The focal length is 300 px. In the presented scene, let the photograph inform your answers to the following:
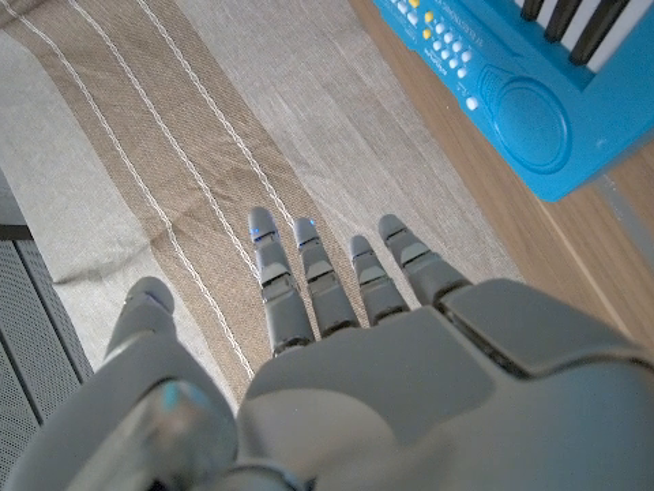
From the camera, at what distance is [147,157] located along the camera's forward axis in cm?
60.7

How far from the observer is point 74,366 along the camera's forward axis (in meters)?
1.176

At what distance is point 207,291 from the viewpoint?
22.73 inches

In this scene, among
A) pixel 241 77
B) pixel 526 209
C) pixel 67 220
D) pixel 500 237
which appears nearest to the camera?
pixel 526 209

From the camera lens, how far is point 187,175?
0.594 m

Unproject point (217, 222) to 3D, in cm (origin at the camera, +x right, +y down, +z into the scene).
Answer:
(-21.6, -4.0, 57.4)

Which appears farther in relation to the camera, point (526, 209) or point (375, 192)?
point (375, 192)

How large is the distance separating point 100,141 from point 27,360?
993 mm

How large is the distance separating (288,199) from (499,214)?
0.337m

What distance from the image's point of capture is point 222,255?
572 mm

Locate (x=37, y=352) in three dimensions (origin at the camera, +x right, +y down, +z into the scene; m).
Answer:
(-1.144, 0.388, 1.091)

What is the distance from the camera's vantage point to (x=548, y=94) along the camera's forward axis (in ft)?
0.641

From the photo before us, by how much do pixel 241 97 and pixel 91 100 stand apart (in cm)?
35.5

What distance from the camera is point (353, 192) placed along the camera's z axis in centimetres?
54.6

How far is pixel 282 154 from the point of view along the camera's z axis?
565 mm

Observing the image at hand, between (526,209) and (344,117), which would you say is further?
(344,117)

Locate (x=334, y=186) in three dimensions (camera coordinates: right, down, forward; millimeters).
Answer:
(11, -97, 550)

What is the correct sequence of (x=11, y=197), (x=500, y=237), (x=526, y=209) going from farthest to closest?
(x=11, y=197), (x=500, y=237), (x=526, y=209)

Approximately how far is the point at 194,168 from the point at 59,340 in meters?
1.156

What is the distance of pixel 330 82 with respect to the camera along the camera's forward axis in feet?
1.823

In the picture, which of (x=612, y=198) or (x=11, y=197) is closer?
(x=612, y=198)

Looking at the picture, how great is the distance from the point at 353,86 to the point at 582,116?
1.397ft

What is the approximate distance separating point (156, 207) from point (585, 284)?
696mm
